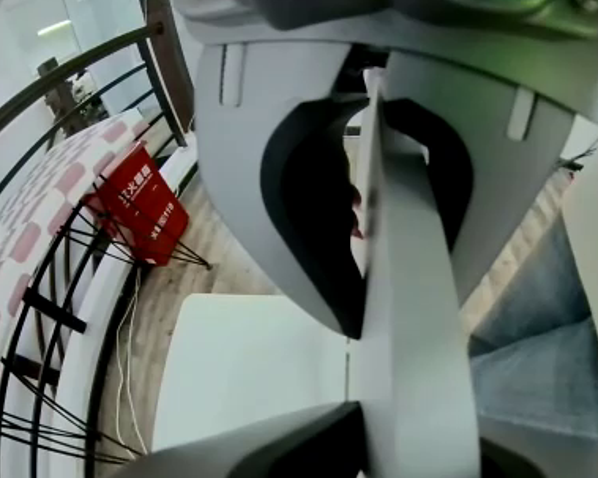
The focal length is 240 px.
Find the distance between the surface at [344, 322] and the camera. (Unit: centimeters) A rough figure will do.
I'd say 8 cm.

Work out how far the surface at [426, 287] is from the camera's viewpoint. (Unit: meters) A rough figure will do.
Its depth is about 0.06 m.

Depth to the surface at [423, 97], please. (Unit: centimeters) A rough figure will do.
Around 4 cm.

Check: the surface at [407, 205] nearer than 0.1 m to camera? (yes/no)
Yes

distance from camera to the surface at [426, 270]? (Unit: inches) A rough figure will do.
2 in.

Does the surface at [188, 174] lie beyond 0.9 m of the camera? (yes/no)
Yes

